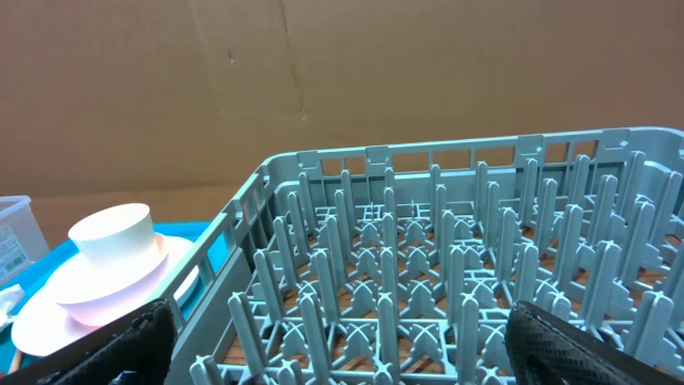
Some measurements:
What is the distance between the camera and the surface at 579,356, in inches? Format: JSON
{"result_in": 2.6}

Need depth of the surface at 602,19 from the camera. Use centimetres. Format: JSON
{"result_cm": 46.3}

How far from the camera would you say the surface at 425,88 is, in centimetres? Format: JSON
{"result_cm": 53.4}

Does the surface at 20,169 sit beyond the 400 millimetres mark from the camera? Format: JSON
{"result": true}

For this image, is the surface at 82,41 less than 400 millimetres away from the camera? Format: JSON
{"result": false}

